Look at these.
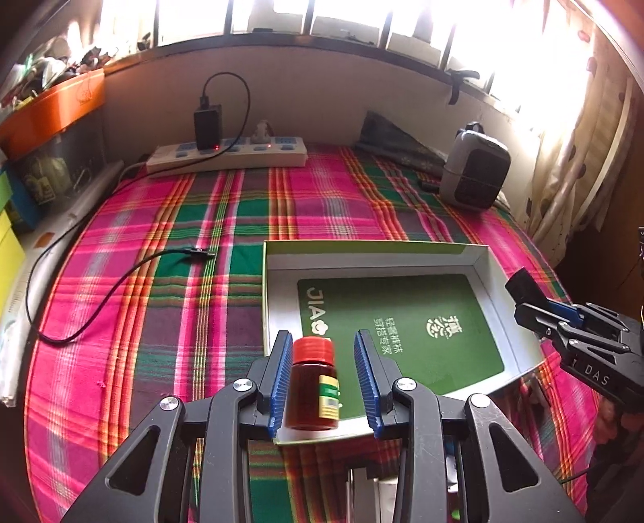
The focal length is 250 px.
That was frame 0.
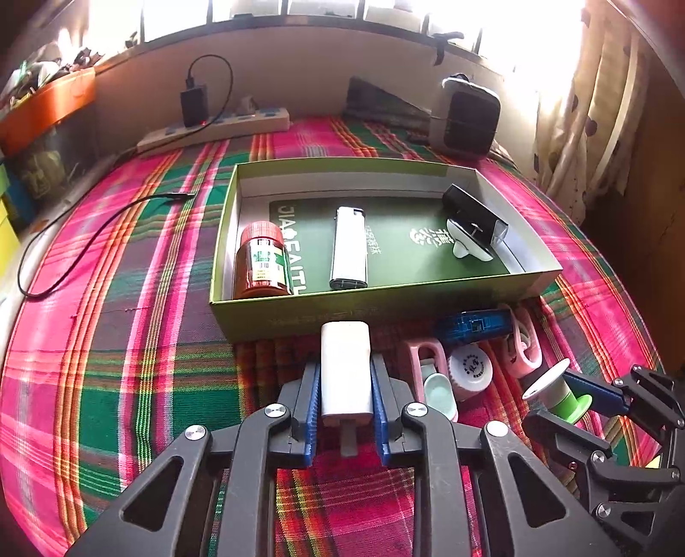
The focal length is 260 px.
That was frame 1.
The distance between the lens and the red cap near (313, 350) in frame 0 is 120 mm.
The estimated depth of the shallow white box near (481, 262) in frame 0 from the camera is 245 mm.
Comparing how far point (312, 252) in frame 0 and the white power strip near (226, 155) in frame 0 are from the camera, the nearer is point (312, 252) in frame 0.
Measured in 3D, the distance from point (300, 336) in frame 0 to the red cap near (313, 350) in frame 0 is 61 mm.
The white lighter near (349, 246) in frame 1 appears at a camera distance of 169 mm.
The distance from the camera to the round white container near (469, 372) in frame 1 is 115 mm.
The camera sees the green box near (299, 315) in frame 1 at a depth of 120 mm.
